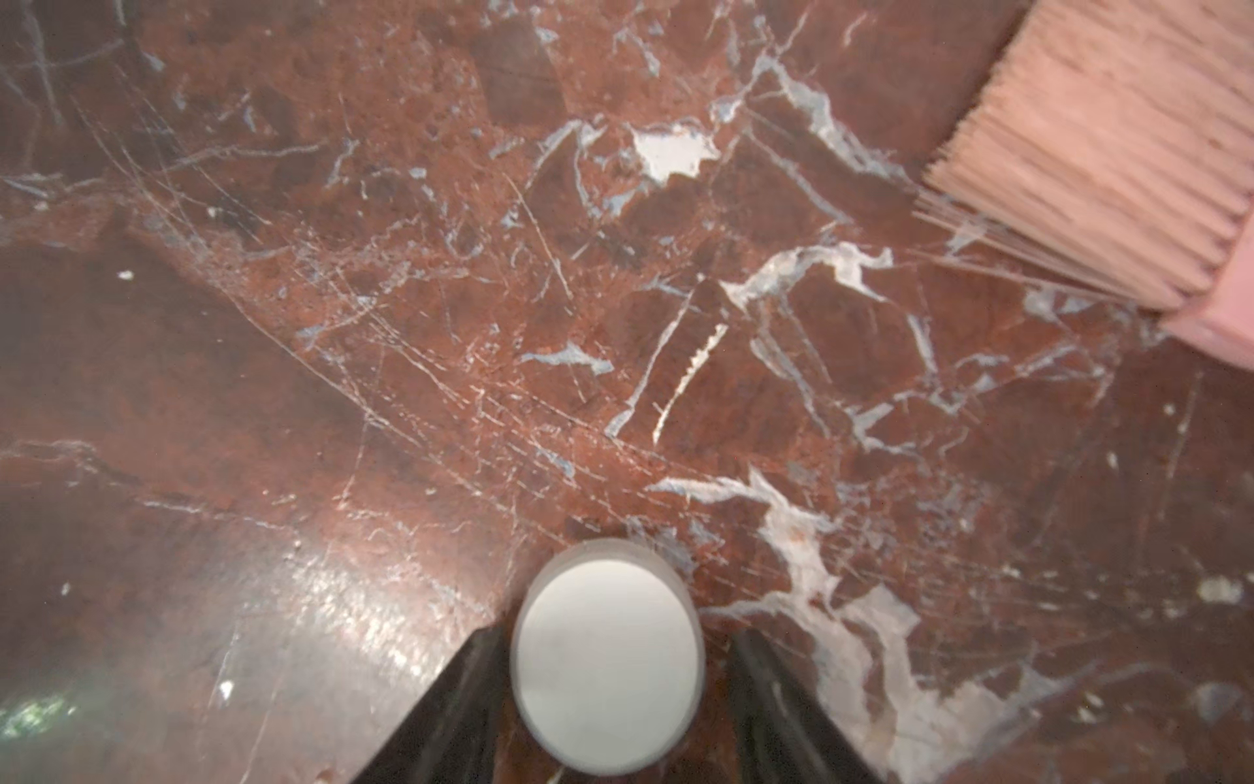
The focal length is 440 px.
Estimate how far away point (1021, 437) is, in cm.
10.4
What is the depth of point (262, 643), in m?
0.100
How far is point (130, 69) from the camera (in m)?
0.119
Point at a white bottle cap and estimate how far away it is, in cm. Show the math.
Position in the image: (607, 657)
Edge pixels: (511, 657), (704, 657)
Apparent size = 704 - 511 = 193 px
Real size ≈ 3.8 cm
Distance from the camera = focal length × real size / apparent size = 440 × 3.8 / 193 = 8.7 cm
